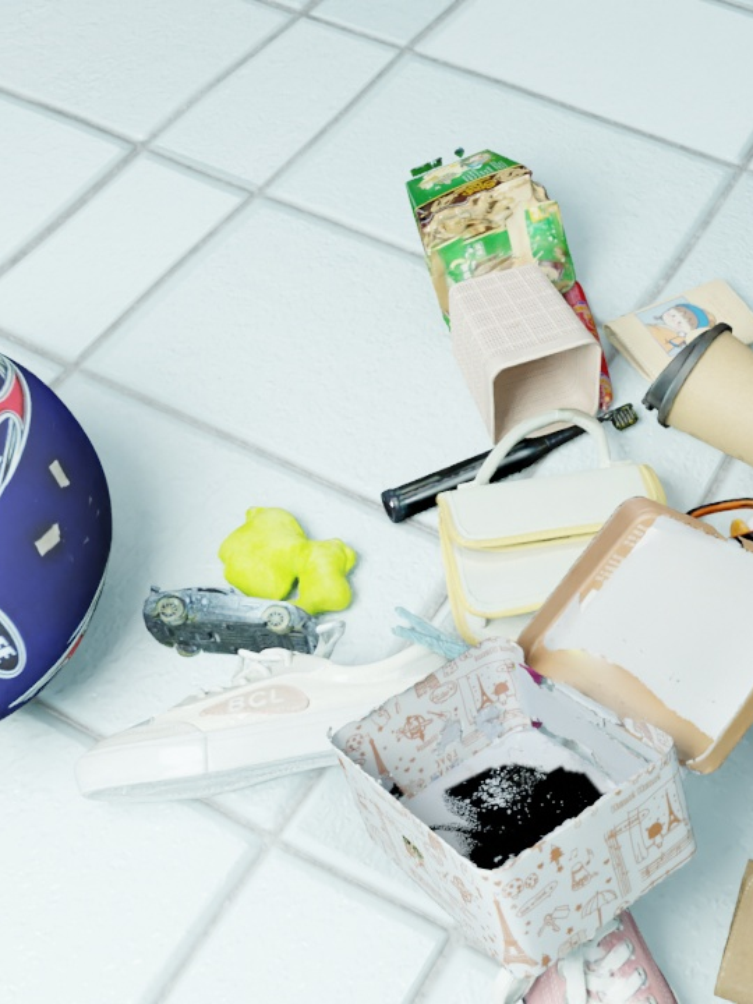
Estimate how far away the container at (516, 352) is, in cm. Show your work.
Edges: (504, 270), (545, 414)
True size across the line of sight: about 11.6 cm
Size in pixels = sqrt((545 - 504)^2 + (414 - 270)^2) = 150 px
Focal length: about 1280 px
Depth = focal length * true size / size in pixels = 1280 * 11.6 / 150 = 99.0 cm
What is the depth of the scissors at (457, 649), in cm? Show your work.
Edges: (396, 610), (543, 681)
True size across the line of sight: about 10.5 cm
Size in pixels = sqrt((543 - 396)^2 + (681 - 610)^2) = 163 px
Depth = focal length * true size / size in pixels = 1280 * 10.5 / 163 = 82.5 cm
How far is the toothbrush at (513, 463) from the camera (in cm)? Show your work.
Edges: (383, 510), (635, 413)
True size across the line of sight: about 20.5 cm
Size in pixels = sqrt((635 - 383)^2 + (510 - 413)^2) = 270 px
Depth = focal length * true size / size in pixels = 1280 * 20.5 / 270 = 97.2 cm
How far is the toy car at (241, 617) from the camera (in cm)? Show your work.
Edges: (144, 621), (317, 621)
True size across the line of sight: about 11.7 cm
Size in pixels = 317 - 144 = 173 px
Depth = focal length * true size / size in pixels = 1280 * 11.7 / 173 = 86.6 cm
